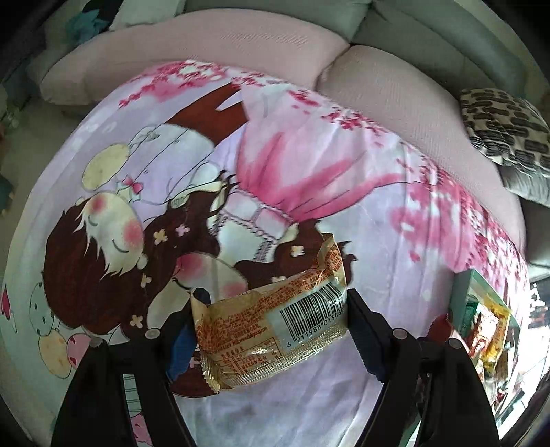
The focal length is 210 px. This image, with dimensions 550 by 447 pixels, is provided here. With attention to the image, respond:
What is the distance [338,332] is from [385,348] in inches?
1.29

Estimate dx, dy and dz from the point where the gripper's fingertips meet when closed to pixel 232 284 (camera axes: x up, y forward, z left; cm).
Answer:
(-0.3, 3.5, 3.3)

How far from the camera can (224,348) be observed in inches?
3.07

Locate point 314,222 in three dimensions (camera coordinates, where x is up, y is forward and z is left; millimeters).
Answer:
(13, 191, -37)

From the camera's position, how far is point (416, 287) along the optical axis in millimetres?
184

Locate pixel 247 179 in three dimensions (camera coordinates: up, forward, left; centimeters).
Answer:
(5.3, 19.1, 2.5)

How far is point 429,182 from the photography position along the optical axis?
0.237m

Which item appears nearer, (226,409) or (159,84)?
(226,409)

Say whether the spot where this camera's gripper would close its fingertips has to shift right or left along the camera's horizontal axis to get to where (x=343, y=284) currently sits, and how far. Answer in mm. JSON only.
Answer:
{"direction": "right", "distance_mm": 34}

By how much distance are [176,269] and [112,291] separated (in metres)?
0.070

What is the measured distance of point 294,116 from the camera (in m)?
0.229

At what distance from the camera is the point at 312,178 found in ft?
0.672

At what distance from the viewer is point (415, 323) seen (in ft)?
0.562

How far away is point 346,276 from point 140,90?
370 mm

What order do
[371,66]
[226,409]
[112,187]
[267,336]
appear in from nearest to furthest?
[267,336] → [226,409] → [112,187] → [371,66]

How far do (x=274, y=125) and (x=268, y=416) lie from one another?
0.293 metres

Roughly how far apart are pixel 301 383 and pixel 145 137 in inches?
11.41

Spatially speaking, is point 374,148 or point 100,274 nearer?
point 100,274

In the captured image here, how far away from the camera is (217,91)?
225 millimetres

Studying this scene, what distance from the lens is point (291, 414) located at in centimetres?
13.5

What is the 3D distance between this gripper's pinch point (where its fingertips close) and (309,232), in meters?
0.075

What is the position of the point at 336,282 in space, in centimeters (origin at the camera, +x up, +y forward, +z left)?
(-2.2, 9.6, -2.9)

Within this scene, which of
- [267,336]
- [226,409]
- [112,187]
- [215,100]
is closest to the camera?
[267,336]

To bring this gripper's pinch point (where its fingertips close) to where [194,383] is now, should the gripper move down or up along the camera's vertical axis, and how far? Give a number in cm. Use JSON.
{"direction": "down", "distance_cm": 8.6}

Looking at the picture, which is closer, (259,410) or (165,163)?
(259,410)

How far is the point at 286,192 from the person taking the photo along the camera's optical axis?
7.70 inches

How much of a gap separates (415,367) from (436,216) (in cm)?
24.9
